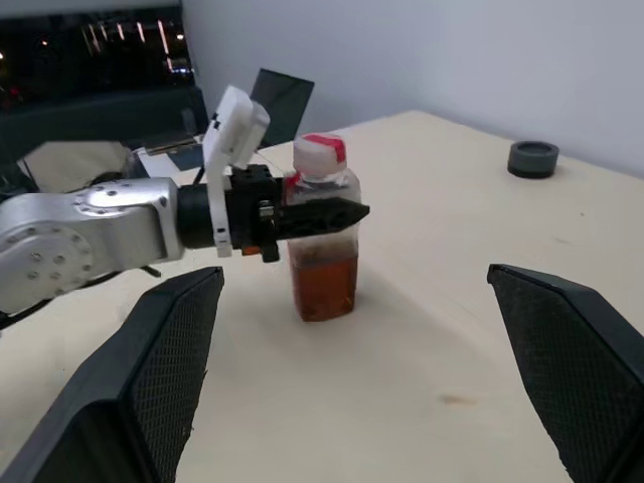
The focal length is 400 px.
[INFO] breadth of the cap @ x=318, y=153 (millimeters): 37
[INFO] proximity winner the bottle vs the cap @ x=318, y=153: cap
